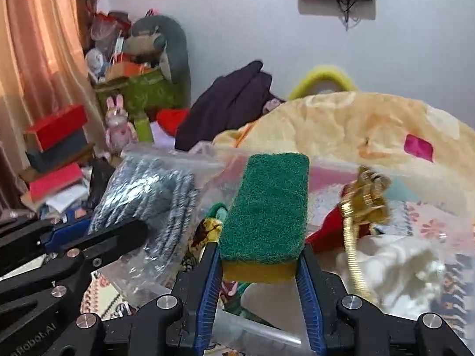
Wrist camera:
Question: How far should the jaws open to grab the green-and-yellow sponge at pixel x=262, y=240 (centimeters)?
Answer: 3.5

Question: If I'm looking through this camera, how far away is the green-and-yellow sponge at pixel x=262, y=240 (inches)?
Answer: 4.3

